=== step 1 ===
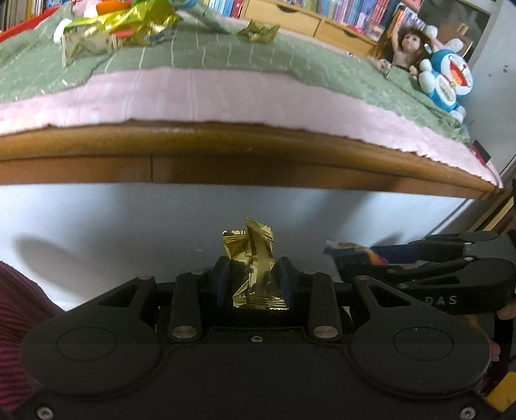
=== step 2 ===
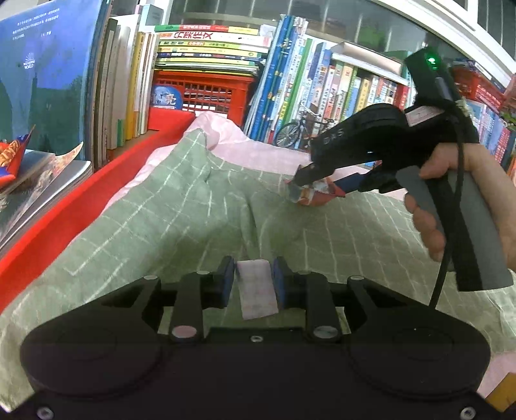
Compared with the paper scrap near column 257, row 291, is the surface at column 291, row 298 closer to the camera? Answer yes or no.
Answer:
yes
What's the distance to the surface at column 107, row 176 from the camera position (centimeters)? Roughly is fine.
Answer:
approximately 20 cm
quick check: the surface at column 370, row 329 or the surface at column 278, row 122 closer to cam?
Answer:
the surface at column 370, row 329
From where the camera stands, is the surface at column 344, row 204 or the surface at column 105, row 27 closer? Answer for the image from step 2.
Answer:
the surface at column 105, row 27
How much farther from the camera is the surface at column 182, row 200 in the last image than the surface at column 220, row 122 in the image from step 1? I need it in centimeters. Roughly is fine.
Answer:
10 cm
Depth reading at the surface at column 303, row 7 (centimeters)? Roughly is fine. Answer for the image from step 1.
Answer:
approximately 55 cm
